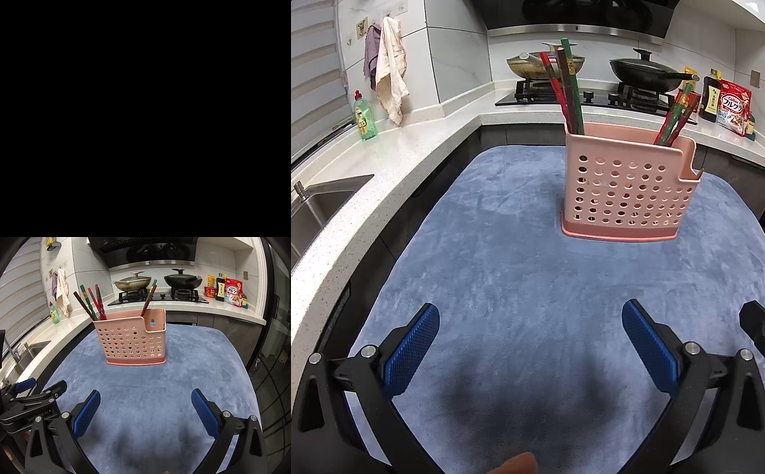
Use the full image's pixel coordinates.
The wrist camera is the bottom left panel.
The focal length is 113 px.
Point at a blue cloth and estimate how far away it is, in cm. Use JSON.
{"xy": [164, 388], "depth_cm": 26.3}
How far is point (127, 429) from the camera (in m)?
0.194
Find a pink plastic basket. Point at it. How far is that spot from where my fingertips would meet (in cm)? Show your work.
Where the fingertips would meet: at (147, 390), depth ≈ 12.9 cm
Pink plastic basket: at (133, 339), depth ≈ 27.7 cm
Ahead = object depth - fingertip depth = 27.7 - 12.9 = 14.8 cm
Right of the fingertips ≈ -3.2 cm
Down from the fingertips ≈ -8.7 cm
Total distance = √(ahead² + right² + down²) = √(14.8² + (-3.2)² + (-8.7)²) = 17.5 cm
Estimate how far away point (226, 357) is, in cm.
31.3
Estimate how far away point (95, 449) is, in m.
0.156
